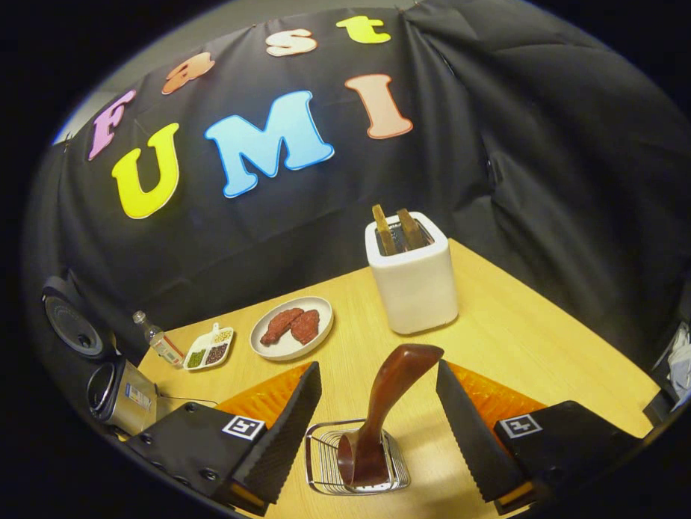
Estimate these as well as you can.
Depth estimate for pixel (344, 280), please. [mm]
663 mm

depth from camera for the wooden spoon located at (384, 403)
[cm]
12.2 cm

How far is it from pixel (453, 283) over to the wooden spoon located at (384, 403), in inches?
10.2 in

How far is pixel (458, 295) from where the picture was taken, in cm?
42.9 cm

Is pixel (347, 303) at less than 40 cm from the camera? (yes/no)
No

